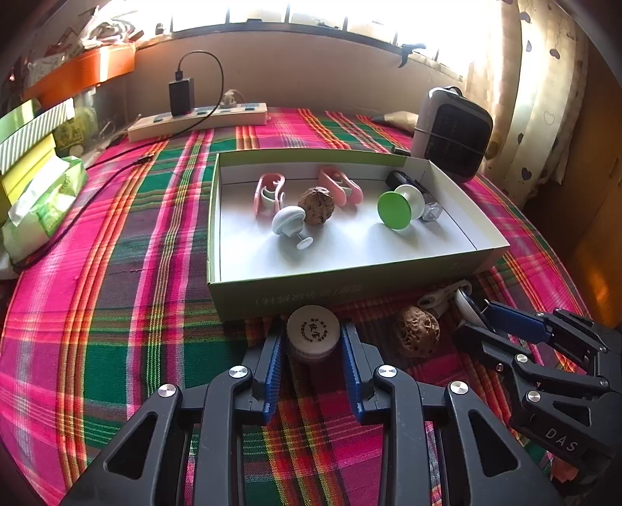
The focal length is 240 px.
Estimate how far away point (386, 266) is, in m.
0.12
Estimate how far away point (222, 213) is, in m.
0.18
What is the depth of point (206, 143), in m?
0.28
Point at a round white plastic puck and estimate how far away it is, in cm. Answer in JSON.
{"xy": [311, 325], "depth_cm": 11.3}
